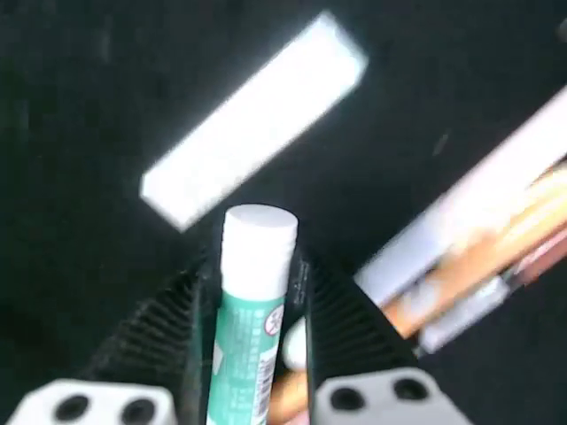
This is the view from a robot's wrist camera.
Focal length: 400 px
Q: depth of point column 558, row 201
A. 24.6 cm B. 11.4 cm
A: B.
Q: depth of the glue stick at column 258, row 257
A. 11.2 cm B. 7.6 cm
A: A.
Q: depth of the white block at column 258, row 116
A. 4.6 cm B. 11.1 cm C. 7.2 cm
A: B.
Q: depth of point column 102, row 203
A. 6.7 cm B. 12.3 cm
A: B.
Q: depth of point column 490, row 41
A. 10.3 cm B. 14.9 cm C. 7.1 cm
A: A.
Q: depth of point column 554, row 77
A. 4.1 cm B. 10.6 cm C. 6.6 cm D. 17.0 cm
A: B.
